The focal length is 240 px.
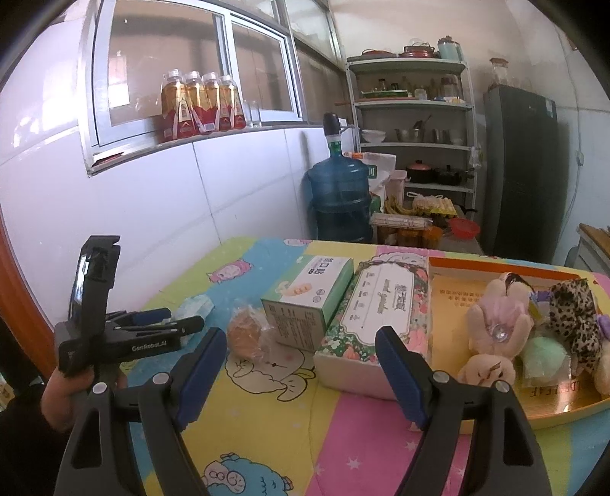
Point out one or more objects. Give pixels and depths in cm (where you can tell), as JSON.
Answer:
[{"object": "tall dark refrigerator", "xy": [520, 171]}, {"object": "blue water-dispenser jug", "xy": [337, 198]}, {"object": "white metal shelf rack", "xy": [413, 126], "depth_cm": 161.9}]

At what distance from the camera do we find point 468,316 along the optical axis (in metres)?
0.166

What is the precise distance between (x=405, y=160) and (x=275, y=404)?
2.145 meters

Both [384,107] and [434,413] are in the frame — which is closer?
[434,413]

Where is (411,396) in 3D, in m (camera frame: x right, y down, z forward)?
(0.040, 0.047, 0.069)

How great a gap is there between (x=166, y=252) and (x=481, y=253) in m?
1.129

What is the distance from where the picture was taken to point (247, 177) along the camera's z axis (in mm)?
638

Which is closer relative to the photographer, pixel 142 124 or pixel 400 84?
pixel 142 124

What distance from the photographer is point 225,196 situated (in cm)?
56.9

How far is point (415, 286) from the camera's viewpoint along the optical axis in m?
0.207

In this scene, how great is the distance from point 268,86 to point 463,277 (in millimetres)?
1067

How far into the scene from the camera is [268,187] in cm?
73.6

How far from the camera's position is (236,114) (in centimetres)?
54.1

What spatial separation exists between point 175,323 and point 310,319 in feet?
0.463

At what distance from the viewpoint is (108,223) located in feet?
0.988

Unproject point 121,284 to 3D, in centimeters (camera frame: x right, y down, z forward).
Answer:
(-33.3, 3.2, 33.4)

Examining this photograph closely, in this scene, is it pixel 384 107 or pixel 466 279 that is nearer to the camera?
pixel 466 279

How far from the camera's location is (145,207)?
1.213ft
